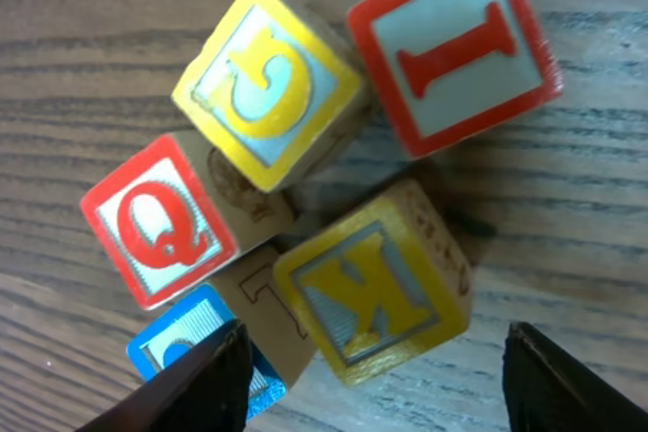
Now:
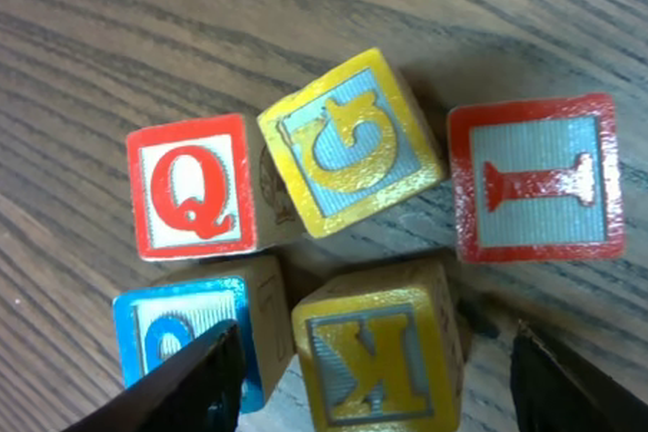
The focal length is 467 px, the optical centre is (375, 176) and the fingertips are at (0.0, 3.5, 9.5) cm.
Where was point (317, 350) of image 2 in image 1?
[310, 299]
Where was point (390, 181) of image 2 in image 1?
[317, 107]
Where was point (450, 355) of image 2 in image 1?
[442, 258]
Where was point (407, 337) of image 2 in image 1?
[388, 254]
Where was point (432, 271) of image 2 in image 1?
[400, 186]
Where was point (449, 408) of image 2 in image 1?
[454, 308]
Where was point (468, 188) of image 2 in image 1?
[389, 84]
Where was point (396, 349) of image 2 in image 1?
[382, 269]
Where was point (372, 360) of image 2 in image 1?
[363, 289]
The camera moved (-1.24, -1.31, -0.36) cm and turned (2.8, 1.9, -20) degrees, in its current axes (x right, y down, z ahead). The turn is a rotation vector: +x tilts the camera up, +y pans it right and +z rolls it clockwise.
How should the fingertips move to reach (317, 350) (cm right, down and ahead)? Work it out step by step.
Same point in image 1: (310, 299)
Lens distortion: small
Without the rotation = (310, 299) rotated by (-2.8, -1.9, 20) degrees = (251, 291)
Shift in x = 251 - 317 = -66 px
Pixels from centre = 251 - 375 = -124 px
Depth = (focal length * move right - pixels from centre * move ahead) / shift = (467 * (-1.24) - (-124) * (-0.36)) / (-66) = (-579.08 - 44.64) / (-66) = -623.72 / (-66) = 9.5 cm
Right of the camera = (x - centre x) * depth / focal length = (317 - 375) * 9.5 / 467 = -1.2 cm
Down from the camera = (y - centre y) * depth / focal length = (350 - 176) * 9.5 / 467 = 3.5 cm
From the fingertips = (right, down, depth) - fingertips = (-1.2, 3.5, 9.5) - (0.0, 3.5, 9.5) = (-1.2, 0.0, 0.0) cm
Between the fingers? yes
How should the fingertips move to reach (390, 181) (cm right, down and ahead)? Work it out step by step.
Same point in image 1: (317, 107)
Lens distortion: small
Without the rotation = (317, 107) rotated by (-2.8, -1.9, 20) degrees = (325, 111)
Shift in y = 111 - 181 = -70 px
Pixels from centre = 111 - 176 = -65 px
Depth = (focal length * move down - pixels from centre * move ahead) / shift = (467 * (-1.31) - (-65) * (-0.36)) / (-70) = (-611.77 - 23.4) / (-70) = -635.17 / (-70) = 9.1 cm
Right of the camera = (x - centre x) * depth / focal length = (390 - 375) * 9.1 / 467 = 0.3 cm
Down from the camera = (y - centre y) * depth / focal length = (181 - 176) * 9.1 / 467 = 0.1 cm
From the fingertips = (right, down, depth) - fingertips = (0.3, 0.1, 9.1) - (0.0, 3.5, 9.5) = (0.3, -3.4, -0.4) cm
Between the fingers? no
